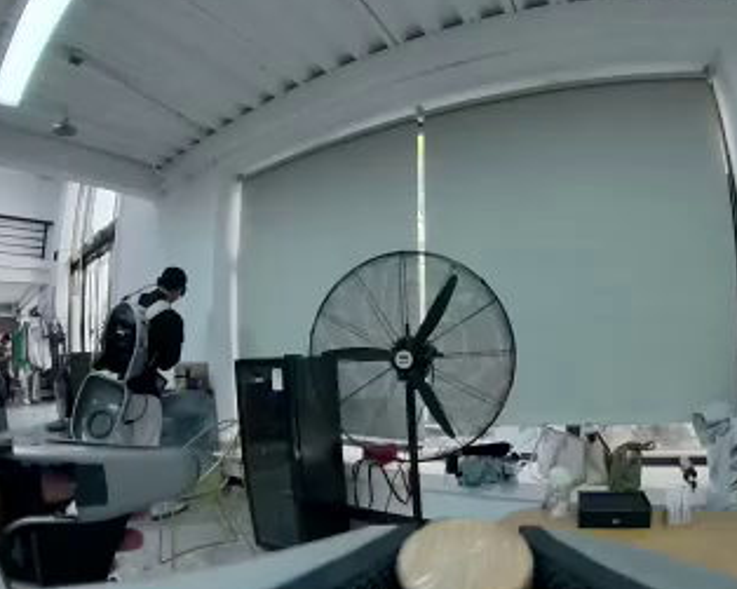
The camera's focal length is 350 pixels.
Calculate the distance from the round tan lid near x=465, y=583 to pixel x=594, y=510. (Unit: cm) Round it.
118
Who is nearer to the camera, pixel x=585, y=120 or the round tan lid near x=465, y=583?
round tan lid near x=465, y=583
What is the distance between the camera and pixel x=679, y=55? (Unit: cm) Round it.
127
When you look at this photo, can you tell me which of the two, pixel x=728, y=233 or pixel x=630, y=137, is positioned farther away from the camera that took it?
pixel x=630, y=137
